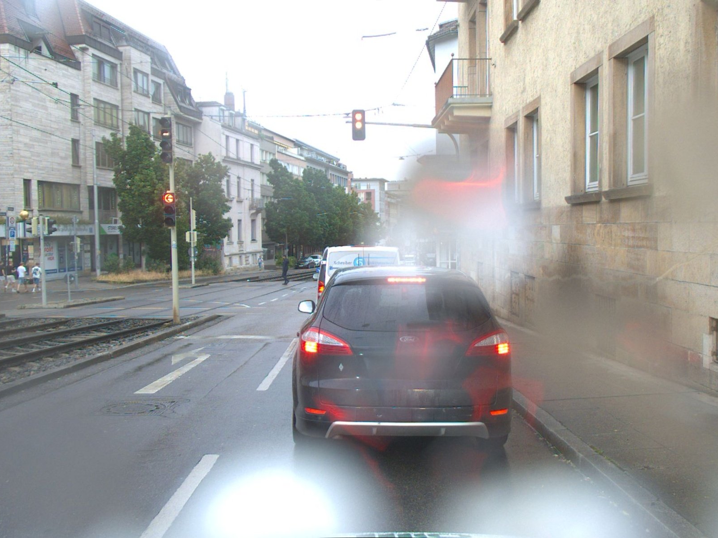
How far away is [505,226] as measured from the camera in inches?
681

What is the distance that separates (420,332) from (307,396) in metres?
0.97

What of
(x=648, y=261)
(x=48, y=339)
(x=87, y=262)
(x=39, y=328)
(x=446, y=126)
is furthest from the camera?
(x=87, y=262)

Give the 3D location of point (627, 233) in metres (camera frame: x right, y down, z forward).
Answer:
(3.59, -0.45, 9.61)

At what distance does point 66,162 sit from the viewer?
52.3 meters

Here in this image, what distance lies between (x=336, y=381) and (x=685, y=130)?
200 inches

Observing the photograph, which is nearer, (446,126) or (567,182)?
(567,182)

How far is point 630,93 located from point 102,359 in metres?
8.64

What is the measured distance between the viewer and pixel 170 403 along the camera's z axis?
7941mm

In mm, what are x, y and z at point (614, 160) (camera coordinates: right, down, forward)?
(3576, -1454, 10064)

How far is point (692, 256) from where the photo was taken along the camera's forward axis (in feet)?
25.4

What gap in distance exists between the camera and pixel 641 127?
990 centimetres

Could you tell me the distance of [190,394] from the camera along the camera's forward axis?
8.65m

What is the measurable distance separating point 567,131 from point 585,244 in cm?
201

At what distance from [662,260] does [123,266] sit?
185ft

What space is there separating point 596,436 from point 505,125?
41.0ft

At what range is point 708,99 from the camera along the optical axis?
24.2ft

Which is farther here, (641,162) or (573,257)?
(573,257)

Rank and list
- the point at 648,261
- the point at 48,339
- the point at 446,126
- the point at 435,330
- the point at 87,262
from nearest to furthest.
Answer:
1. the point at 435,330
2. the point at 648,261
3. the point at 48,339
4. the point at 446,126
5. the point at 87,262

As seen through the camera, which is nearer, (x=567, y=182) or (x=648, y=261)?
(x=648, y=261)

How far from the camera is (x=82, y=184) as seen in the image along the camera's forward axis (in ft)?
179

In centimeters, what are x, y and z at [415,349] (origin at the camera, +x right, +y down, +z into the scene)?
(41, 56, 523)

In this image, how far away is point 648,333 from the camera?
899 centimetres
